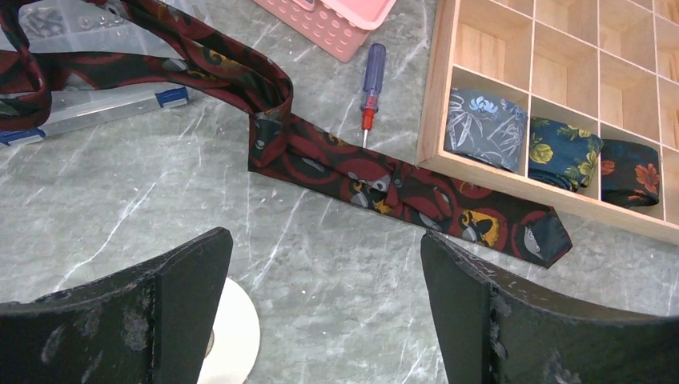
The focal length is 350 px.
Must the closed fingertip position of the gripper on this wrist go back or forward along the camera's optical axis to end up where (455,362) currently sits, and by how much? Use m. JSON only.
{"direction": "back", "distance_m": 0.044}

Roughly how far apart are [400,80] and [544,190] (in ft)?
0.690

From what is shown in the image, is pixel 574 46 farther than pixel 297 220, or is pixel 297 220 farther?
pixel 574 46

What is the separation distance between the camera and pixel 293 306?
334 millimetres

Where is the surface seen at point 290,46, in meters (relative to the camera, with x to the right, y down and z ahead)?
(-0.054, -0.167, 0.388)

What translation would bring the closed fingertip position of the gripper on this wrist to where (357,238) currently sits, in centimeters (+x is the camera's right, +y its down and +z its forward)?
(2.6, 2.9, 21.7)

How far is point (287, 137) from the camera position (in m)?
0.321

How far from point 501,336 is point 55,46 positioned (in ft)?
1.202

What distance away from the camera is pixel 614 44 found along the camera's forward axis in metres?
0.544

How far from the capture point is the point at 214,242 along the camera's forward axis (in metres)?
0.129

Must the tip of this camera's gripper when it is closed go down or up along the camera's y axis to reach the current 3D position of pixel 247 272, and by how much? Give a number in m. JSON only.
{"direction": "down", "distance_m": 0.057}

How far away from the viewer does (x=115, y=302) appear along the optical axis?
0.240ft

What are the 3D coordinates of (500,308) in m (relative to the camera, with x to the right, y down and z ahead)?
(0.036, 0.025, 0.076)

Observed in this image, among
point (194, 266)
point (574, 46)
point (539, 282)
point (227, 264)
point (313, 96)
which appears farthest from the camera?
point (574, 46)

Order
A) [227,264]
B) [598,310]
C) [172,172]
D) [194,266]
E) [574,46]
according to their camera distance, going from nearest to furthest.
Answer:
[598,310] < [194,266] < [227,264] < [172,172] < [574,46]

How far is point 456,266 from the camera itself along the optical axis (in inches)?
4.06

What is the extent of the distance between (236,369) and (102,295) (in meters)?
0.266

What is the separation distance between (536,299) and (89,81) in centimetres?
33.4

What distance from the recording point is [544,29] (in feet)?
1.461

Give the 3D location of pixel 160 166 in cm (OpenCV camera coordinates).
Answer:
(-16.8, -2.6, 32.5)

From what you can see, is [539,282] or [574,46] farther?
[574,46]

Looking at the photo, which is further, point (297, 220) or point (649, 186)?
point (649, 186)

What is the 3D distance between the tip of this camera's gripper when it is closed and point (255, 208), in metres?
0.208

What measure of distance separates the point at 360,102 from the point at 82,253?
31.0 centimetres

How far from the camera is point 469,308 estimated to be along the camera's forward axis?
9.3 centimetres

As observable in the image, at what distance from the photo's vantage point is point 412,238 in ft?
1.259

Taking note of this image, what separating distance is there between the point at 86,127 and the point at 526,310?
0.373 meters
